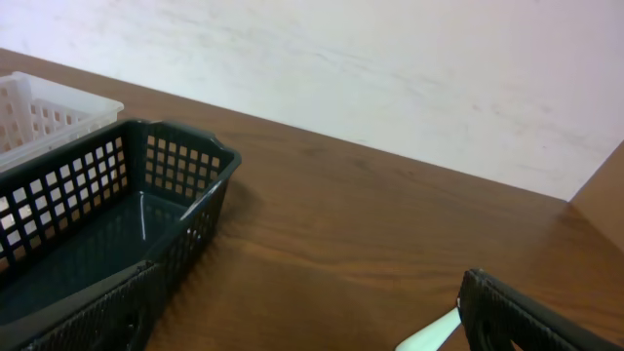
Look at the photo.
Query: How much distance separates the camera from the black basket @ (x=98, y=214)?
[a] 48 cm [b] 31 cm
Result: [b] 31 cm
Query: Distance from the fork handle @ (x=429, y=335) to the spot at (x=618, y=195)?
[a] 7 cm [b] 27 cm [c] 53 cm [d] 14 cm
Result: [c] 53 cm
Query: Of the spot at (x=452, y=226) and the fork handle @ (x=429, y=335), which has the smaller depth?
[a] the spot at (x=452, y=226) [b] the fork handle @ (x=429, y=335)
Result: [b] the fork handle @ (x=429, y=335)
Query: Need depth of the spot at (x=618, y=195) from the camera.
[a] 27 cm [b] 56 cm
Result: [b] 56 cm
